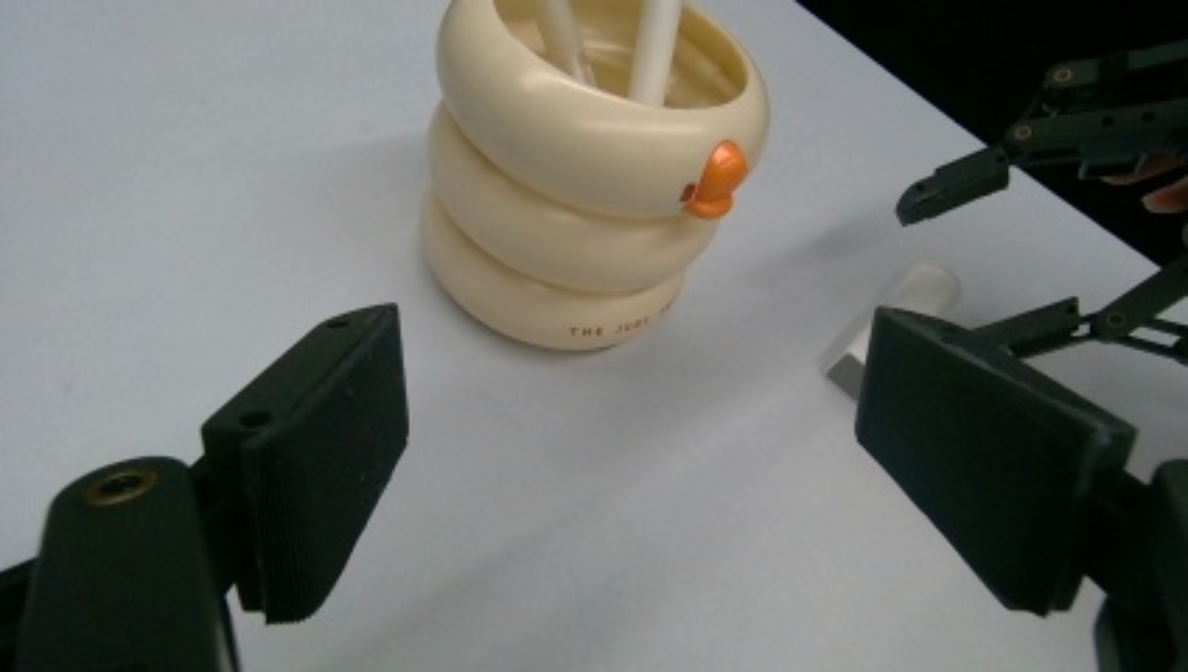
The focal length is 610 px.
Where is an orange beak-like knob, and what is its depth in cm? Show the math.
Position in the image: (707, 200)
Edges: (697, 215), (741, 150)
Size in the image = √((741 − 697)² + (215 − 150)²) = 78 px
Real size ≈ 2.1 cm
Depth = focal length × real size ÷ size in the image = 610 × 2.1 ÷ 78 = 16.4 cm
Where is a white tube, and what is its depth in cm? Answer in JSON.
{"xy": [648, 74], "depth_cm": 19.8}
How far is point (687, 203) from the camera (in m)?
0.167
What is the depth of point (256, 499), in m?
0.066
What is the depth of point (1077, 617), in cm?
22.1
